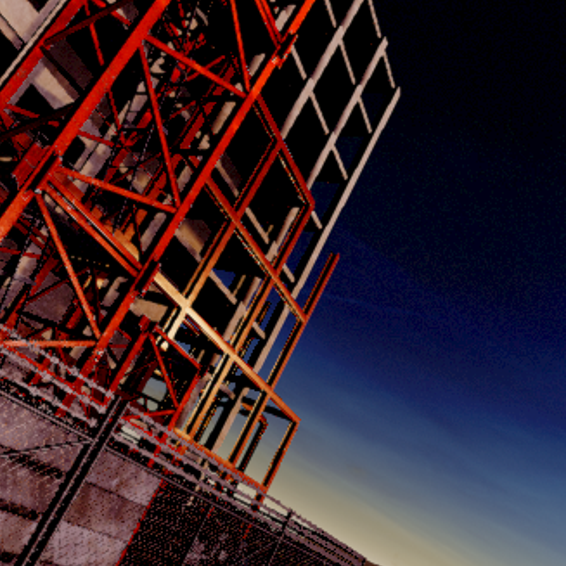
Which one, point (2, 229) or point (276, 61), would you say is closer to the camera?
point (2, 229)

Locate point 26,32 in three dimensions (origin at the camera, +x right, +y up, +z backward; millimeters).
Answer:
(-8228, 7944, -17366)

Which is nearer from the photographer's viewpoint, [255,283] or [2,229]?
[2,229]

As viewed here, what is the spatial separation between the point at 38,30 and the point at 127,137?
9.91m

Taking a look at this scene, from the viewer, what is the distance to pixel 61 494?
405 centimetres

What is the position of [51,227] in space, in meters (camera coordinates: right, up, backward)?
(-3.07, 0.72, -7.01)

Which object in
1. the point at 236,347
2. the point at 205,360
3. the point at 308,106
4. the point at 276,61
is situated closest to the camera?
the point at 276,61

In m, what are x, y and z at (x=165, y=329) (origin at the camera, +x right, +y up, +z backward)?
(-4.39, -1.74, -19.80)

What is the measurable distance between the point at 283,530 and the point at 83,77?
22.3 m

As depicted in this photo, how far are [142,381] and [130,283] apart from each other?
11.3 metres

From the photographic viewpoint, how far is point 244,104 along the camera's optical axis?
9.81 m

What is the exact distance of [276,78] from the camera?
104 feet

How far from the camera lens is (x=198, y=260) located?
86.7 ft

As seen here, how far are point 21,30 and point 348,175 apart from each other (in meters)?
23.6

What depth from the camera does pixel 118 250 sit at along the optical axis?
26.4 feet

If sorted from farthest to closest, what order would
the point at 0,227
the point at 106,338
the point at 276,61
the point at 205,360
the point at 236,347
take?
the point at 205,360, the point at 236,347, the point at 276,61, the point at 106,338, the point at 0,227

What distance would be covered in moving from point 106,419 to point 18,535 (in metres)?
2.64

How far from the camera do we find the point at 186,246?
2555 cm

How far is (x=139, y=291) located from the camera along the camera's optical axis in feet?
27.2

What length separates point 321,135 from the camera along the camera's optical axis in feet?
113

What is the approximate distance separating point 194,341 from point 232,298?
18.0ft

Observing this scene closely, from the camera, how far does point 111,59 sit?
7387 mm
